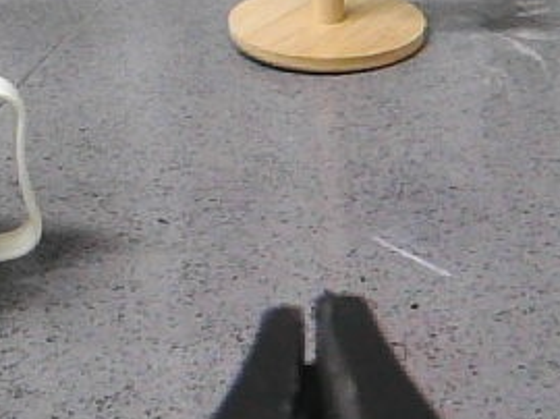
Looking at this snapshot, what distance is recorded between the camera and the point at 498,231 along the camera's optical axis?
438 millimetres

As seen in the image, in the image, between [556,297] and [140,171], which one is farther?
[140,171]

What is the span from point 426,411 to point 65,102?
0.508 metres

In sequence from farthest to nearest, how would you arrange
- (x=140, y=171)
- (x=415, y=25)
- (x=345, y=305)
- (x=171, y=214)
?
(x=415, y=25)
(x=140, y=171)
(x=171, y=214)
(x=345, y=305)

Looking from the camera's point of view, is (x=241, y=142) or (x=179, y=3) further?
(x=179, y=3)

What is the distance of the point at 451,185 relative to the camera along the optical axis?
0.475 m

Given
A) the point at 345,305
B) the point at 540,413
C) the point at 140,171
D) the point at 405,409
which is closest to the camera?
the point at 405,409

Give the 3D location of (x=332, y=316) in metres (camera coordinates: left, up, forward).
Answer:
(-0.006, -0.011, 0.111)

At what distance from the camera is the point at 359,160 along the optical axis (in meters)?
0.499

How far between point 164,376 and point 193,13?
0.382m

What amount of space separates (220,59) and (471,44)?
156 millimetres

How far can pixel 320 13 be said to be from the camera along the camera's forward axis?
2.070ft

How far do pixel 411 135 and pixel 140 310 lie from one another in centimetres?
18.8

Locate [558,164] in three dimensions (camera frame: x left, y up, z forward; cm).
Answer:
(-13.4, 2.1, 48.7)

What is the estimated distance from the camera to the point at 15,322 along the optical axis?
1.298 feet

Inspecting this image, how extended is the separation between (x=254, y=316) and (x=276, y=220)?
7.1 centimetres

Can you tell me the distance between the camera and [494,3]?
0.695 metres

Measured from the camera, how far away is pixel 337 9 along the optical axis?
2.064ft

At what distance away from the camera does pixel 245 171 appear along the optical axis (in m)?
0.495

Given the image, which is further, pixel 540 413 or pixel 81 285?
pixel 81 285

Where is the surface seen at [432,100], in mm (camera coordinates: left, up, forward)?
(-84, 60, 556)

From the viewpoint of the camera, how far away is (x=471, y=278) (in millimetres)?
408
